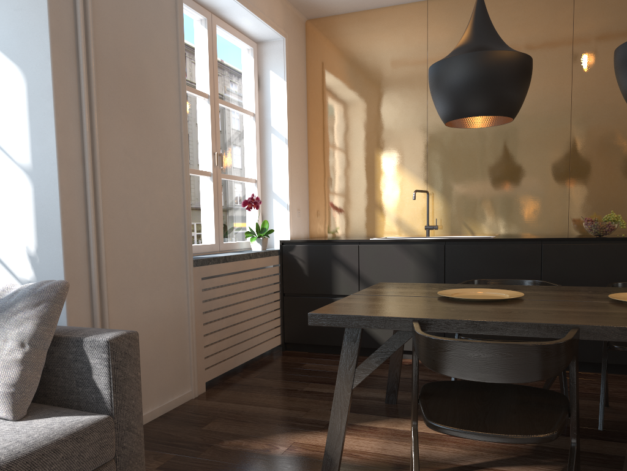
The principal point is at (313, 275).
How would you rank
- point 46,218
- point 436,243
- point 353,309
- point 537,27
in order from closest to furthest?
point 353,309 → point 46,218 → point 436,243 → point 537,27

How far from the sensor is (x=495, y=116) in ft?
7.77

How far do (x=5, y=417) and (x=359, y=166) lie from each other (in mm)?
3617

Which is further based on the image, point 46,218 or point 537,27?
point 537,27

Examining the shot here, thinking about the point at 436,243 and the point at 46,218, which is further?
the point at 436,243

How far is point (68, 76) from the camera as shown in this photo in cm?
229

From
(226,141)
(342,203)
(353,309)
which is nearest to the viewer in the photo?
(353,309)

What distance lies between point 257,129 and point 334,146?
0.73 m

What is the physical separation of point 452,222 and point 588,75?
144cm

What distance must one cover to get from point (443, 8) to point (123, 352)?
386 cm

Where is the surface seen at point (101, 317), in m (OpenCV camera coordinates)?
(-0.97, 0.19, 2.49)

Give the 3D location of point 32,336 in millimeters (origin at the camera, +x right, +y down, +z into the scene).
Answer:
(-887, 189, 1707)

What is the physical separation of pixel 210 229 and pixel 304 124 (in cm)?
973

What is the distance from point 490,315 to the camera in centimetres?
186

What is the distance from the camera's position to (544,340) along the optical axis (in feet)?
8.83

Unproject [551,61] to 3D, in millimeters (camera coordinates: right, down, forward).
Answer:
(1800, -1622, 4086)

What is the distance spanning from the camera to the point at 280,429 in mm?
2670

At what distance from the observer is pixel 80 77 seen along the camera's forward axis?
2321 millimetres

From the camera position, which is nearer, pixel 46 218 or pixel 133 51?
pixel 46 218

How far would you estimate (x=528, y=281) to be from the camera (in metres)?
3.07

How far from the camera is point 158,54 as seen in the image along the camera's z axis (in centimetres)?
285

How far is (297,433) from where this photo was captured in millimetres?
2612

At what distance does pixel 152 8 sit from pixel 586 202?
3.28 metres
